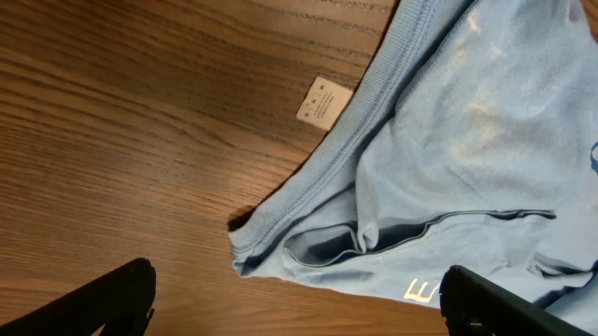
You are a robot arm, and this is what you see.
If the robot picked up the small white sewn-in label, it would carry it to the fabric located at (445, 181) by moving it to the right in the frame.
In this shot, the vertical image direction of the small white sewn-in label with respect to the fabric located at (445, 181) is up.
